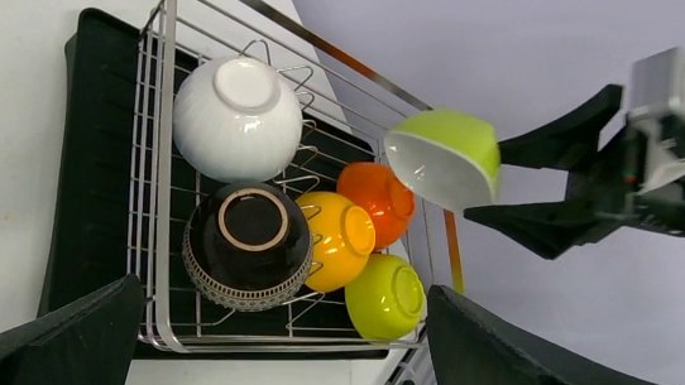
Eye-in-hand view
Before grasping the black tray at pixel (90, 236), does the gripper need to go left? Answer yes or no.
Yes.
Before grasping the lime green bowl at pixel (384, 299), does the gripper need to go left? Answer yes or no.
No.
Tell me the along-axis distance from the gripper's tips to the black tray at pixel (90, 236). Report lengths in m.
Roughly 0.163m ahead of the tips.
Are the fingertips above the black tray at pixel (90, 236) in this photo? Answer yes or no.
No.
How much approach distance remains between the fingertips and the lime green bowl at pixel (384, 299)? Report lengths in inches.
Estimated 8.3in.
